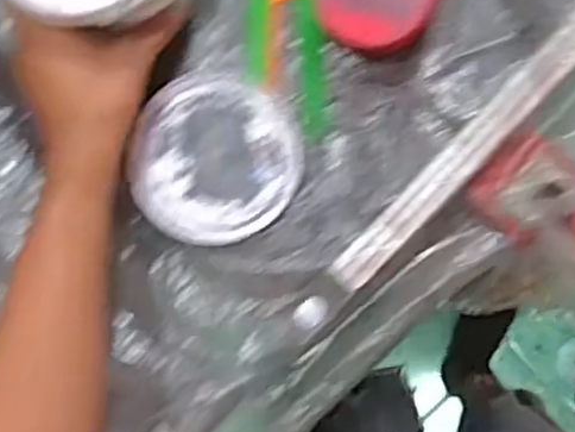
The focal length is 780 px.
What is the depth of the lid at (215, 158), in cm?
60.6
